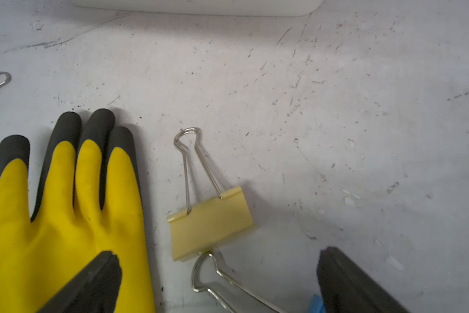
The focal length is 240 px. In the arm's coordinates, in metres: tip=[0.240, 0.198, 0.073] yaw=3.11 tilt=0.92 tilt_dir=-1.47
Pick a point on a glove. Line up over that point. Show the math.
Glove: pixel (65, 213)
Where the gripper would land: (233, 256)
Offset right in the image ≈ -0.104 m
Offset up in the image ≈ 0.023 m
Image right, in the arm's axes = (cos(yaw), sin(yaw)) = (cos(3.11), sin(3.11)) = (-1.000, 0.032)
Image up, in the arm's axes = (-sin(yaw), cos(yaw)) = (-0.032, -1.000)
Move = offset right × image right + offset up × image up = -0.104 × (-1.000, 0.032) + 0.023 × (-0.032, -1.000) = (0.103, -0.026) m
Target = tip + move = (0.240, 0.198) + (0.103, -0.026) = (0.343, 0.172) m
Length of the move = √(0.103² + (-0.026)²) = 0.106 m
Lined up to begin with (within 0.02 m)? 0.106 ≥ 0.02, so no
